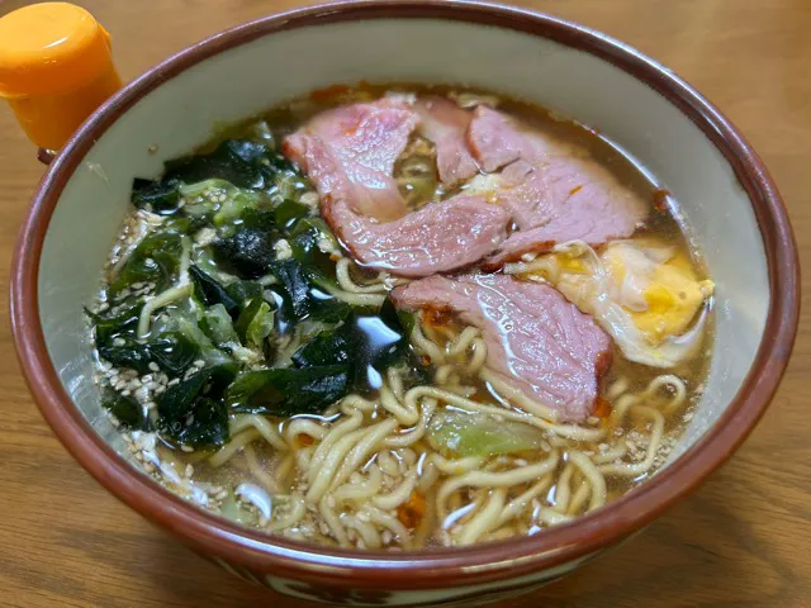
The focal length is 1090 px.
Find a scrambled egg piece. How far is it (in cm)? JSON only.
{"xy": [655, 288], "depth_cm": 28.4}
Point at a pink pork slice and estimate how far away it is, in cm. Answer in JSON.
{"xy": [523, 336], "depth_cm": 27.9}
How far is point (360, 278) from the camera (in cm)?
29.3
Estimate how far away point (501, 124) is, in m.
0.32
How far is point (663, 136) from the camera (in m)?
0.30
